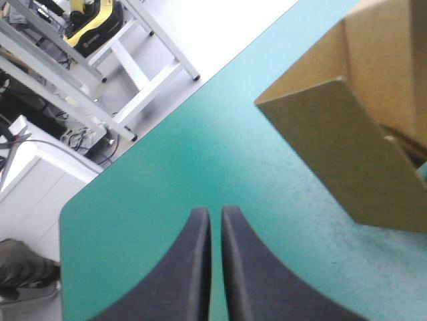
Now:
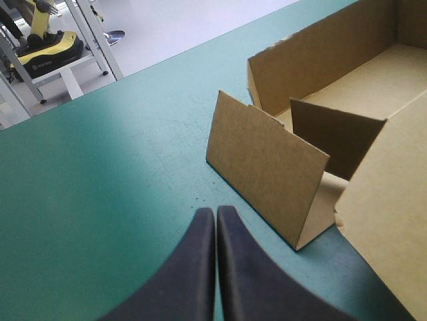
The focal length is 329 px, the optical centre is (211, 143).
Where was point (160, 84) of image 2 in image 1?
[224, 98]
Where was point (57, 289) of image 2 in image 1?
out of view
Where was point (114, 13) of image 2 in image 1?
out of view
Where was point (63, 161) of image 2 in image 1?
[153, 213]
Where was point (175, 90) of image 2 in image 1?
[243, 106]
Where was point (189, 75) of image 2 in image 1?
[253, 81]
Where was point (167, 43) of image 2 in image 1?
out of view
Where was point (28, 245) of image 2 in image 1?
out of view
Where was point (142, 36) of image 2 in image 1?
out of view
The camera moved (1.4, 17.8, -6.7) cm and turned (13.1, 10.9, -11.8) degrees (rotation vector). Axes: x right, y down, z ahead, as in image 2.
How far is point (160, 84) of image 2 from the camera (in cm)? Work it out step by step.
Match in image 1: (224, 98)
Lens distortion: small
Corrected for the turn = (224, 98) rotated by (-13.1, -10.9, 11.8) degrees = (163, 170)
Disparity in y = 170 - 84 = 86 px
Pixels from centre = 170 - 143 = 27 px
Depth = (focal length · move down - pixels from centre · move ahead) / disparity = (329 · 17.8 - 27 · (-6.7)) / 86 = (5856.2 - (-180.9)) / 86 = 6037.1 / 86 = 70.2 cm
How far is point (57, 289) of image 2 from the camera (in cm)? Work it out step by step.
Match in image 1: out of view, so can't triangulate
Depth ≈ 37.3 cm
